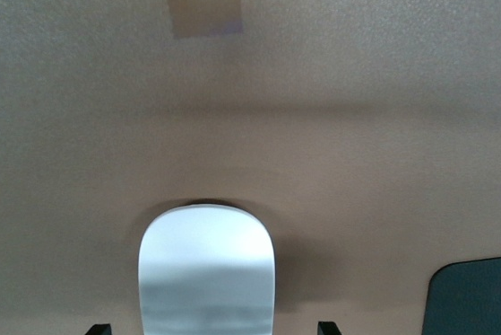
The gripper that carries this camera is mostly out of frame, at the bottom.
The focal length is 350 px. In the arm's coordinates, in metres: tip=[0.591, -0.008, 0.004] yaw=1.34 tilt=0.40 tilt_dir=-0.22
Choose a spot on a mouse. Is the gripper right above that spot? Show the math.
Mouse: pixel (207, 297)
Going straight down, the gripper lands at: (216, 327)
Gap right in the picture ≈ -0.003 m
Gap up in the picture ≈ 0.018 m
Picture right, in the arm's axes = (cos(yaw), sin(yaw)) = (cos(1.34), sin(1.34)) = (0.229, 0.973)
Picture up, in the arm's axes = (-sin(yaw), cos(yaw)) = (-0.973, 0.229)
Move = gap right × picture right + gap up × picture up = -0.003 × (0.229, 0.973) + 0.018 × (-0.973, 0.229) = (-0.018, 0.001) m
New position = tip + move = (0.591, -0.008) + (-0.018, 0.001) = (0.573, -0.007) m
Length of the move = √((-0.018)² + 0.001²) = 0.018 m
Lined up (within 0.02 m)? 0.018 < 0.02, so yes
